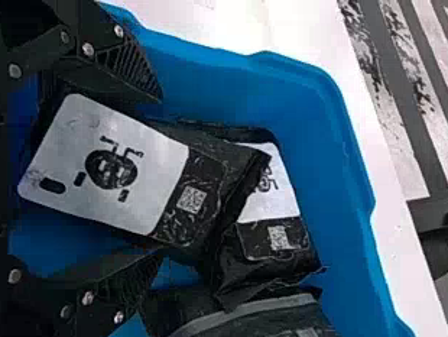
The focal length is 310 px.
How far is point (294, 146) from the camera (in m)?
0.271
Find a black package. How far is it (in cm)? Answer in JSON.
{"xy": [279, 321], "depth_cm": 18.3}
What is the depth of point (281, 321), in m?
0.184
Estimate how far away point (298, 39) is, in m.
0.386
